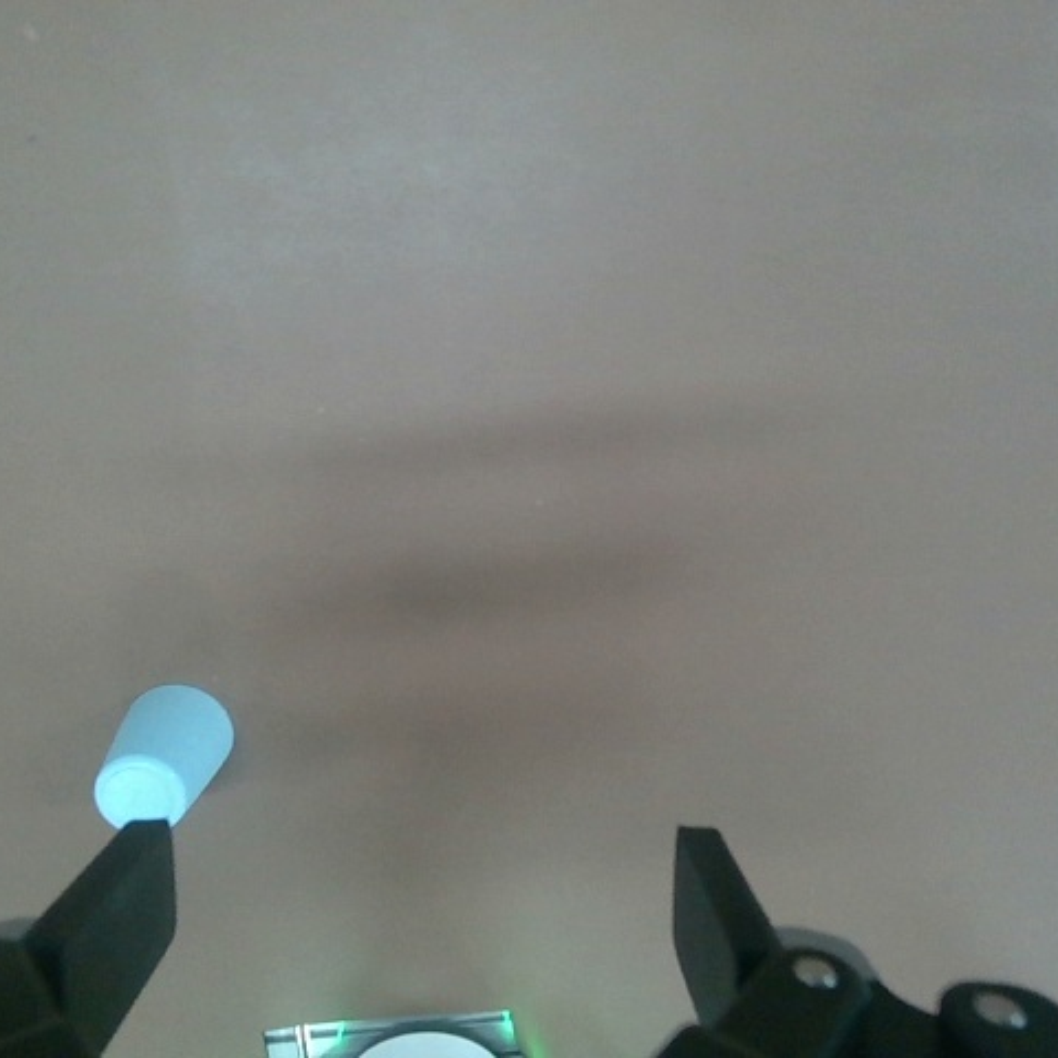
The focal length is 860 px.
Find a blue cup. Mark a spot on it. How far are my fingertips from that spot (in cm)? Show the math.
Where the fingertips would meet: pixel (432, 843), depth ≈ 16.4 cm
Blue cup: pixel (170, 743), depth ≈ 53.6 cm
Ahead = object depth - fingertip depth = 53.6 - 16.4 = 37.2 cm
Right of the fingertips ≈ -18.9 cm
Down from the fingertips ≈ 7.4 cm
Straight-line distance = sqrt(ahead^2 + right^2 + down^2) = sqrt(37.2^2 + (-18.9)^2 + 7.4^2) = 42.4 cm
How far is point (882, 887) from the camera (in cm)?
66.7
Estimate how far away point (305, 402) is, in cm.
54.4
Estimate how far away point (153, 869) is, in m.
0.142
